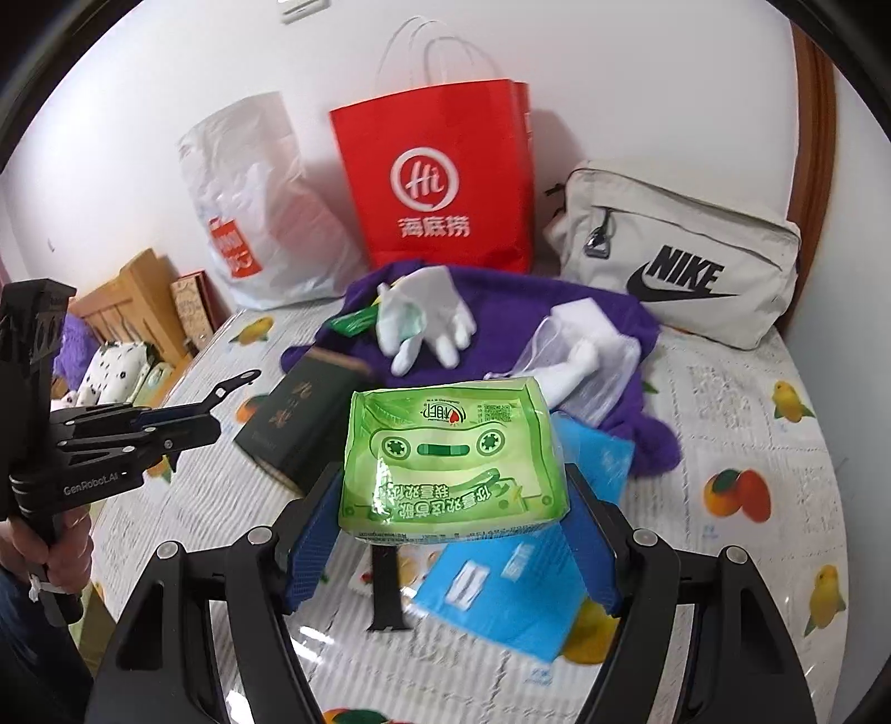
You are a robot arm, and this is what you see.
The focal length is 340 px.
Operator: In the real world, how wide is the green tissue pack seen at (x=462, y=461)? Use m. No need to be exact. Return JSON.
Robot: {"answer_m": 0.07}
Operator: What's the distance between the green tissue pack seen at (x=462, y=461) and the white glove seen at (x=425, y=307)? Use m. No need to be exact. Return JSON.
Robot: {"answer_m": 0.28}
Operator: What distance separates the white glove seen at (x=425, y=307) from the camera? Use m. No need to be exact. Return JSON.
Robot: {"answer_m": 0.36}
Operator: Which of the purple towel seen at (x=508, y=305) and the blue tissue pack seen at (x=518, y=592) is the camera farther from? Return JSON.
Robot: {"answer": "purple towel"}
